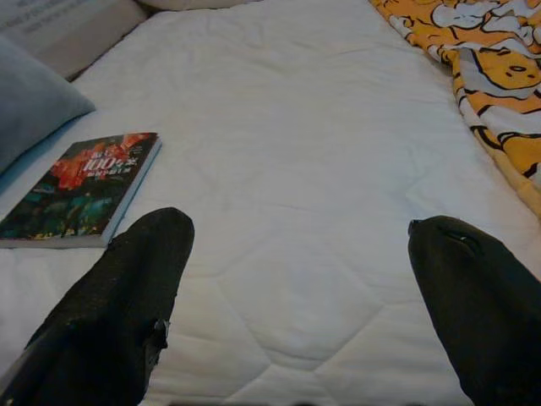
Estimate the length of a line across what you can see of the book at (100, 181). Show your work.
Physical size ≈ 20.5 cm
Edges: (40, 247), (145, 133)
Size in pixels = √((145 − 40)² + (247 − 133)²) = 155 px
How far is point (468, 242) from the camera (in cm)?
7.8
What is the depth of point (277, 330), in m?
0.298
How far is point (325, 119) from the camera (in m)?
0.493
